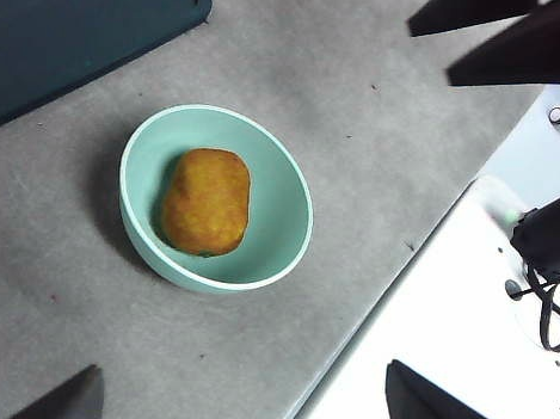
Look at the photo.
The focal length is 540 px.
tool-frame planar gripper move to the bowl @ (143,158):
64 millimeters to the left / 6 millimeters up.
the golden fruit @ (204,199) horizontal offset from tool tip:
26 millimeters to the left.
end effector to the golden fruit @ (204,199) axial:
206 millimeters.
